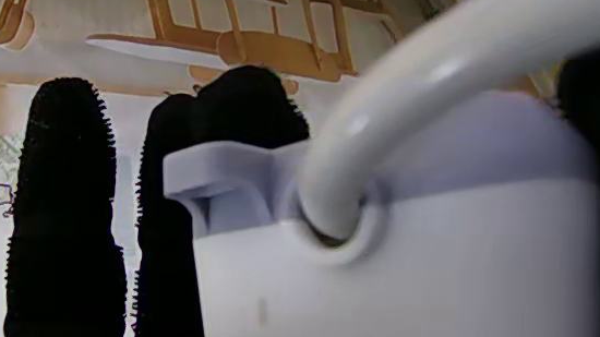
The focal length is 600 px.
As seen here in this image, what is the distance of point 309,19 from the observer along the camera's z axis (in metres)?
0.791

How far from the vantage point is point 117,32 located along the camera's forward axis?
0.595m

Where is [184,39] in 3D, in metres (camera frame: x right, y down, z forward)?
(-0.129, -0.144, 0.646)

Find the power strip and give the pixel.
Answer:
(397, 279)

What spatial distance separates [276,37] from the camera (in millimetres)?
737

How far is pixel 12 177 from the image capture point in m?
0.489

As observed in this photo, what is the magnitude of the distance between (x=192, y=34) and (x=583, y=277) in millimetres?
630

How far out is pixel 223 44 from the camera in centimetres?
67.7

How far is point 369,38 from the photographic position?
33.61 inches

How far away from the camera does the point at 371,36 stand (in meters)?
0.857

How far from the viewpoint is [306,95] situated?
28.47 inches

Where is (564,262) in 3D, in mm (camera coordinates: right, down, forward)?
(26, 9, 65)
